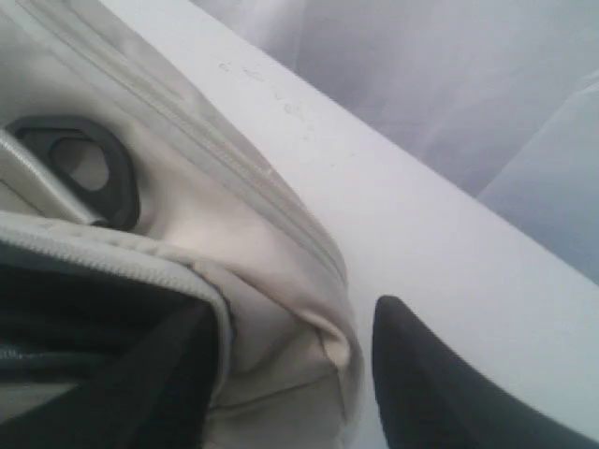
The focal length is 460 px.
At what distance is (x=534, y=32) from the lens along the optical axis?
33.3cm

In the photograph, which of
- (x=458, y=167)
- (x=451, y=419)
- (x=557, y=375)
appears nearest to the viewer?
(x=451, y=419)

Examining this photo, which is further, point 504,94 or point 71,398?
point 504,94

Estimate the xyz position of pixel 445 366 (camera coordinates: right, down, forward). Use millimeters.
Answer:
(27, 29, 85)

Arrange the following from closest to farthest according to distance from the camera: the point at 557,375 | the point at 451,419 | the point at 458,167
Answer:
the point at 451,419, the point at 557,375, the point at 458,167

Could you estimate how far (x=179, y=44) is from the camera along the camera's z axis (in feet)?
1.34

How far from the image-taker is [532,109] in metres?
0.36

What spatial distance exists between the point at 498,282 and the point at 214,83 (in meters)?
0.28

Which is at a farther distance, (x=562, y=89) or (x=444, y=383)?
(x=562, y=89)

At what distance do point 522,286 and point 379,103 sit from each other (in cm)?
21.4

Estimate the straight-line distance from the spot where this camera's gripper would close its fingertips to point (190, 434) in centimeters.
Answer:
3.6

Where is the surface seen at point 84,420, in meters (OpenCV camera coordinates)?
(-0.029, 0.029, 0.062)

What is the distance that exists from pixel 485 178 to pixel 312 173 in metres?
0.17

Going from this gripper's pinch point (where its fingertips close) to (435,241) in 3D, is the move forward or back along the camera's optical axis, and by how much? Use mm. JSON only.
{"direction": "forward", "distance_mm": 236}

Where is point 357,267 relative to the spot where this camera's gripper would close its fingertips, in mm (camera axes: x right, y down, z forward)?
(43, 13, 214)

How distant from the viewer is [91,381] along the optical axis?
2.93 inches

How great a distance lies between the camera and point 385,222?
35.7 cm

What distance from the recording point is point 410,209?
366 millimetres

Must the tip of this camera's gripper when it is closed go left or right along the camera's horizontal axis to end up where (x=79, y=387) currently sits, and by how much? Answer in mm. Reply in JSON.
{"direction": "left", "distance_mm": 33}

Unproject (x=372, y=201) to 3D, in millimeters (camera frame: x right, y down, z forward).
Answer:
(58, -4, 363)

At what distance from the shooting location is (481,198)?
0.44m

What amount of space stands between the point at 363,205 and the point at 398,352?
10.52 inches

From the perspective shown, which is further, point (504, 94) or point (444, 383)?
point (504, 94)

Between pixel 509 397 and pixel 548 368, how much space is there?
29.6cm

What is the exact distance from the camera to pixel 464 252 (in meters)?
0.36

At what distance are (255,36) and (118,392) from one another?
0.51 m

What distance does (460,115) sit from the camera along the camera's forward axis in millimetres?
413
